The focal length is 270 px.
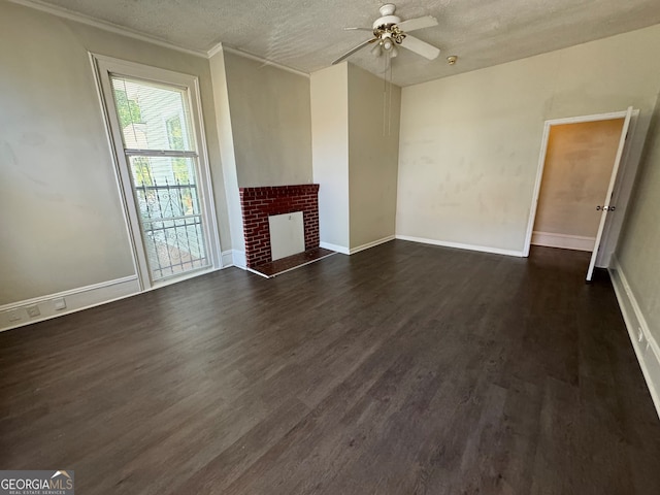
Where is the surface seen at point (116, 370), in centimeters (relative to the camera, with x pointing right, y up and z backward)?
(-161, -93, -202)

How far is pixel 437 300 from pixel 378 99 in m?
3.54

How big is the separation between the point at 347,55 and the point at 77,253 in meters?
3.60

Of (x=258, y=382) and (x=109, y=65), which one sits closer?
(x=258, y=382)

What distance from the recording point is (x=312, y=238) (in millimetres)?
4949

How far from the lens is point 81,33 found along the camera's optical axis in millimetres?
2660

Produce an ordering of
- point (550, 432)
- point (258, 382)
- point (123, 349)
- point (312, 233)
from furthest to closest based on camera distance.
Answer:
point (312, 233)
point (123, 349)
point (258, 382)
point (550, 432)

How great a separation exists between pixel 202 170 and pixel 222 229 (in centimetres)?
87

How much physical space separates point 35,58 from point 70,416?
310cm

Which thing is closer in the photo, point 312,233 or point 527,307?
point 527,307

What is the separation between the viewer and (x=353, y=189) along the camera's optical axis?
4484 millimetres

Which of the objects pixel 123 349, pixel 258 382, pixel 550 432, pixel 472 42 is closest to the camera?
pixel 550 432

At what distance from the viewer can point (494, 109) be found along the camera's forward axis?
418cm

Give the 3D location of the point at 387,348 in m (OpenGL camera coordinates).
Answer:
(0.47, -0.83, -2.21)

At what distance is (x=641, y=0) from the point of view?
2.53 m

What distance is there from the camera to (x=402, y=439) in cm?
146

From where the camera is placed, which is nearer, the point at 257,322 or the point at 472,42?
the point at 257,322

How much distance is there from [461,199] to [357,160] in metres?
2.00

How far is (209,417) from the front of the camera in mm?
1617

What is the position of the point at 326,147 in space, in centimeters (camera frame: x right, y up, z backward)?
(-6, 168, -453)

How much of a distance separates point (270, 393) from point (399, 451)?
2.80 ft

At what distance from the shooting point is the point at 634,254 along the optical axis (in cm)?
285

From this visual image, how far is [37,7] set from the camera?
7.93 feet
